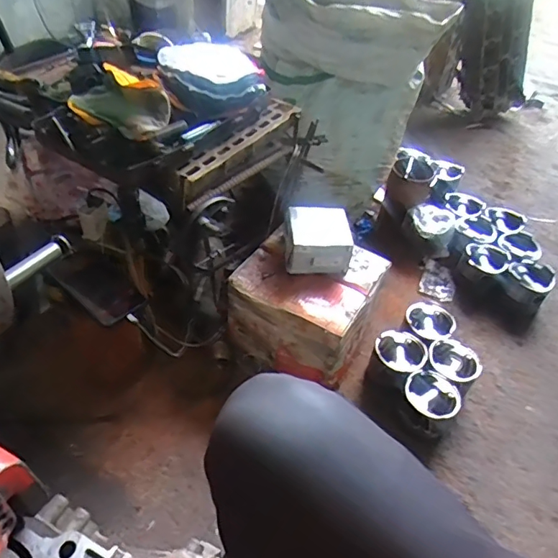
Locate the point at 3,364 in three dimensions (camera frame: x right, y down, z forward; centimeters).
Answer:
(-48.8, 15.3, 87.8)

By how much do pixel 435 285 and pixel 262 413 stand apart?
86.2 centimetres

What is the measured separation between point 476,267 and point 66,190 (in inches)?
35.19

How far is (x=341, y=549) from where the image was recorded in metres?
0.320

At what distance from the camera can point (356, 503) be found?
33.1 centimetres

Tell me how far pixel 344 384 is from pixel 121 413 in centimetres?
39.2

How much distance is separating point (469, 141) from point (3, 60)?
1.565 metres

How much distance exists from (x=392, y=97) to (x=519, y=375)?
61.8 centimetres

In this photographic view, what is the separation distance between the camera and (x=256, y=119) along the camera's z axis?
33.41 inches

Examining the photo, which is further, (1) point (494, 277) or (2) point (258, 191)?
(2) point (258, 191)

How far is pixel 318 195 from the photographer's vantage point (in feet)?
3.869

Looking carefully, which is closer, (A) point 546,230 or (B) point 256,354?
(B) point 256,354

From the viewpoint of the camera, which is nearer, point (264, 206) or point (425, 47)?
point (425, 47)

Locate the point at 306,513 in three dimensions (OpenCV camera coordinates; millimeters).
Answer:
(18, 155, 329)

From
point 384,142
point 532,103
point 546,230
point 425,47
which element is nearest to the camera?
point 425,47

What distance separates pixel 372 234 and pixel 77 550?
0.953 meters

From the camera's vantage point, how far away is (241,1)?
78.93 inches

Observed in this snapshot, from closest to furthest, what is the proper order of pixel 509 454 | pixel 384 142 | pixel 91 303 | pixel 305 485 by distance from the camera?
pixel 305 485
pixel 91 303
pixel 509 454
pixel 384 142

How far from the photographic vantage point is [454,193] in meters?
1.282

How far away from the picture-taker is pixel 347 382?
3.015ft

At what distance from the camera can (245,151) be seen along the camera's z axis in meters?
0.816

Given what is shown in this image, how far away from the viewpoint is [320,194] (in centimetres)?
118.0

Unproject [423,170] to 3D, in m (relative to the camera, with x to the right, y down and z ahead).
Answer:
(0.377, -0.285, 1.307)
